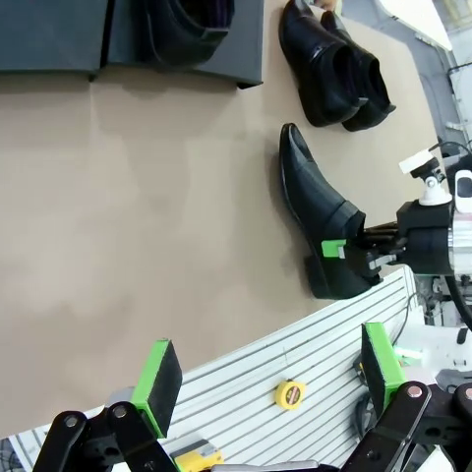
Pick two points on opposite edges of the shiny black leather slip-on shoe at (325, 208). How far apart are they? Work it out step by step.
Actual span ~ 8.3 cm
Opposite edges: (294, 218), (349, 201)
Span in pixels = sqrt((349 - 294)**2 + (218 - 201)**2) = 58 px
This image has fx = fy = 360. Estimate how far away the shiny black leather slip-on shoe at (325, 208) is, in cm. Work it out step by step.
Distance = focal length * actual span / span in pixels = 360 * 8.3 / 58 = 51.5 cm
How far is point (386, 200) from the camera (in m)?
0.724
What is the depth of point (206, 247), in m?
0.456
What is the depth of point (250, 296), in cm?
49.1
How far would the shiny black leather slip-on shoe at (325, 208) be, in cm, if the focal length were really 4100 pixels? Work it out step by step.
Distance = focal length * actual span / span in pixels = 4100 * 8.3 / 58 = 586.7 cm
